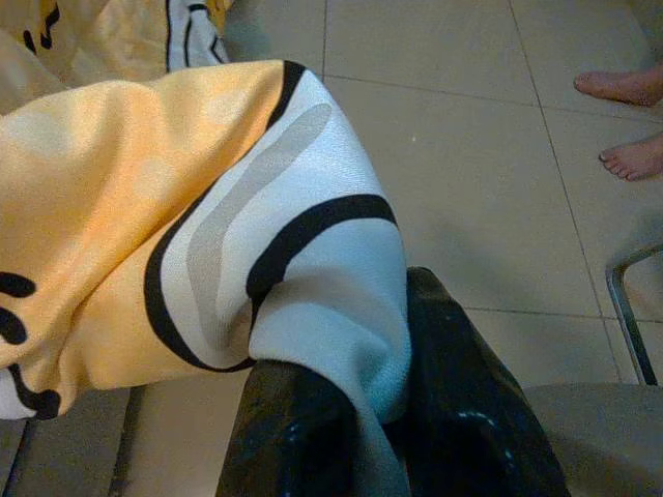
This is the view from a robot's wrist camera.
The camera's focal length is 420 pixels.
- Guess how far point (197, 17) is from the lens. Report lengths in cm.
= 44.7
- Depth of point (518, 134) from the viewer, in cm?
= 96.3
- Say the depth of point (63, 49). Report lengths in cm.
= 29.7
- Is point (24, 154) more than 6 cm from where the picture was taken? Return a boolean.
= True
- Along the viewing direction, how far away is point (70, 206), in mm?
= 106
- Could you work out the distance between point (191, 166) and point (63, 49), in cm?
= 27.6
